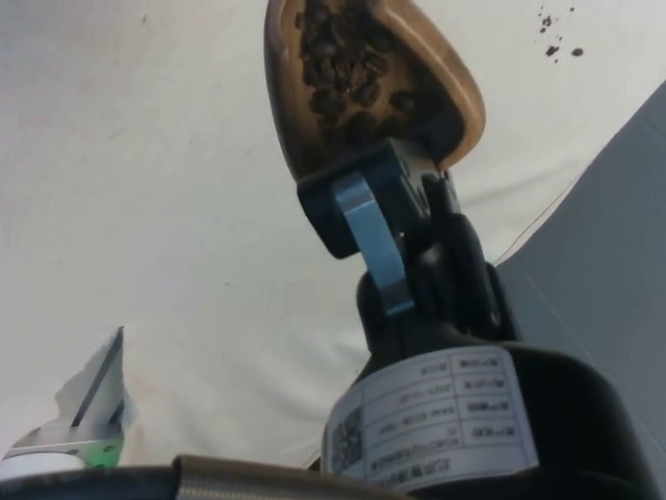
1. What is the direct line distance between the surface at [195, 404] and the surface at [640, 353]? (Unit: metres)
~0.888 metres
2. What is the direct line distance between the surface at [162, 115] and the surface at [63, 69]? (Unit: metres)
~0.071 metres
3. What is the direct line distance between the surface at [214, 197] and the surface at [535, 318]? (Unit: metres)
~1.024 metres
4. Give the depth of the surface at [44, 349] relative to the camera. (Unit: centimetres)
~57.1 centimetres
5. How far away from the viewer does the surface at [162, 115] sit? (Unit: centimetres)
~44.2 centimetres
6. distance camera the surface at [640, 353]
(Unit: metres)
~1.221 metres
